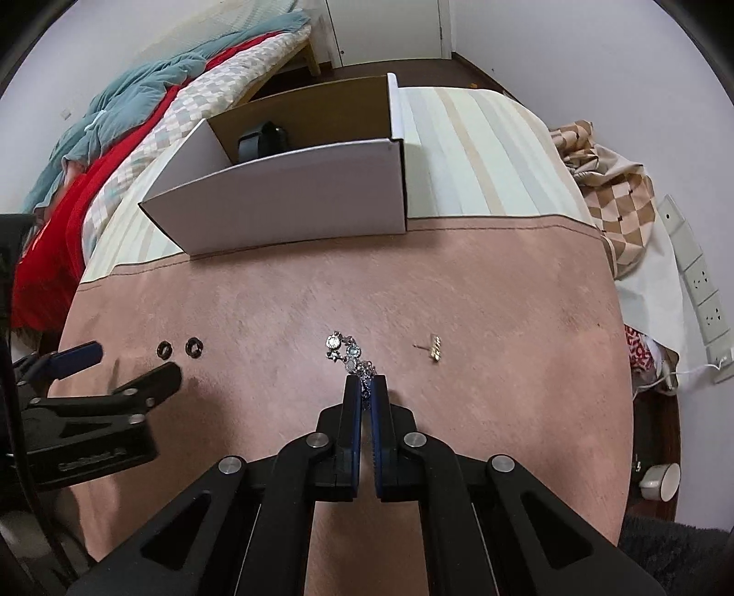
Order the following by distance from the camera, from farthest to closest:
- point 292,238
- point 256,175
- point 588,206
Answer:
1. point 588,206
2. point 292,238
3. point 256,175

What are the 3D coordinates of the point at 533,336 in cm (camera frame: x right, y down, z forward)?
(9.2, 1.4, 13.6)

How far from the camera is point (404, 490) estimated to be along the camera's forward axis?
61 mm

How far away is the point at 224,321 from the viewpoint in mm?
170

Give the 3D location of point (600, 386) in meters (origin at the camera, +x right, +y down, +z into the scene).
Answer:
(0.135, 0.043, 0.116)

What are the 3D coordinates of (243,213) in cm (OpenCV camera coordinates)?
(-7.7, -6.2, 15.9)

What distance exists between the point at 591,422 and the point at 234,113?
351 mm

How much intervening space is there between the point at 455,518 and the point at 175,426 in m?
0.175

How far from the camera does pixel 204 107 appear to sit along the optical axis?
17.53 inches

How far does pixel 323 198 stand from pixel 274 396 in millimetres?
114

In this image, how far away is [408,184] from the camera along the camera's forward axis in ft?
0.649

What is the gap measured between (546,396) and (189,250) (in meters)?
0.263

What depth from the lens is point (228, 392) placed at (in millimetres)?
148

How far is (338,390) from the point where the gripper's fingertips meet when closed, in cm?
1.8

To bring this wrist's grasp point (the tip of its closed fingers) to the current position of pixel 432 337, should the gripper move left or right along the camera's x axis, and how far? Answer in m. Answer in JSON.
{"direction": "right", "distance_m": 0.034}

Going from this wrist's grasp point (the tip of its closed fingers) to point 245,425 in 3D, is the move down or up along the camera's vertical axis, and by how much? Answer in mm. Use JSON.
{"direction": "down", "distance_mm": 27}

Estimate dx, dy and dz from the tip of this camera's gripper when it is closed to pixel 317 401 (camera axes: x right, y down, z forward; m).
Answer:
(-0.026, 0.010, 0.010)

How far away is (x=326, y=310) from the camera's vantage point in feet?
0.529

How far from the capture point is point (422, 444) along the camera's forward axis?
72 millimetres

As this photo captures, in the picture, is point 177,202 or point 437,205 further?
point 437,205

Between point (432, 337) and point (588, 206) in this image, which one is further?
point (588, 206)

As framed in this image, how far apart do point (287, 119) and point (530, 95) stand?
1.274 m

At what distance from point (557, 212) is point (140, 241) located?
0.400 m

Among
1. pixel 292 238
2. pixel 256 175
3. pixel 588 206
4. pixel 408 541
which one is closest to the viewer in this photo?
pixel 408 541

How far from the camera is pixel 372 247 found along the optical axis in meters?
0.176

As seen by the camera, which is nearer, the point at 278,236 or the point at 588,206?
the point at 278,236

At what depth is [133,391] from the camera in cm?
9.7
